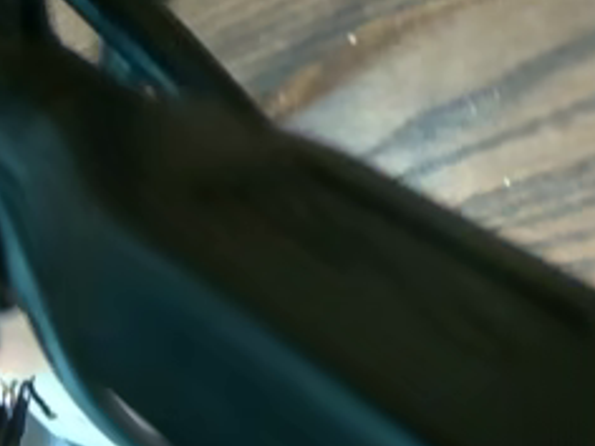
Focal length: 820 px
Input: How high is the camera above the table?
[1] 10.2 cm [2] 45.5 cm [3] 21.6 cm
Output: [1] 10.2 cm
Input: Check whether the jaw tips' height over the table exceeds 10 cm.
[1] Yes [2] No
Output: [2] No
